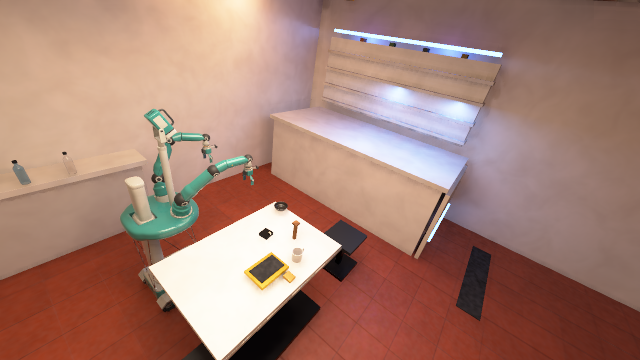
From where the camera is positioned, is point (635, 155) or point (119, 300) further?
point (635, 155)

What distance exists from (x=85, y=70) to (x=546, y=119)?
5.15 m

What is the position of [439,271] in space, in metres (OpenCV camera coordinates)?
(1.550, 1.186, 3.097)

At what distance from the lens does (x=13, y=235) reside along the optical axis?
214.7 cm

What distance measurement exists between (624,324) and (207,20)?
6201 mm

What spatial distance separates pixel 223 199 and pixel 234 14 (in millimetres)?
2577

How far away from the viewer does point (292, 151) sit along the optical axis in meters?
4.02

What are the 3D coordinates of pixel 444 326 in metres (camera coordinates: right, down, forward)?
(1.286, 1.513, 2.467)

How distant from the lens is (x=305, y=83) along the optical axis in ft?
15.71

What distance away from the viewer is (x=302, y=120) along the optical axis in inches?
156.00

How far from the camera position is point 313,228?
2275 millimetres

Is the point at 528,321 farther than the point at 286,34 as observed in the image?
No

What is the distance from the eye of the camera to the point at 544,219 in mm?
3315

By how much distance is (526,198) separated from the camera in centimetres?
336.4

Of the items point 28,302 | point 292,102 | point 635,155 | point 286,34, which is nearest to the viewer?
point 28,302

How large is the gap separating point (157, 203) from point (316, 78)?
385.9cm

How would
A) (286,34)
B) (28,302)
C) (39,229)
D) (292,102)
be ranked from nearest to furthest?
(28,302), (39,229), (286,34), (292,102)

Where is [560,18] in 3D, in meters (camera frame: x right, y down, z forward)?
(2.672, -1.794, 2.654)

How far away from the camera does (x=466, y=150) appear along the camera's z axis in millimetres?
3628

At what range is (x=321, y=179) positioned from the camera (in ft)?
12.53

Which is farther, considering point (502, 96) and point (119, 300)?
point (502, 96)

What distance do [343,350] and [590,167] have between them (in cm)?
356.1

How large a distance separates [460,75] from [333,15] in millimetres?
2456
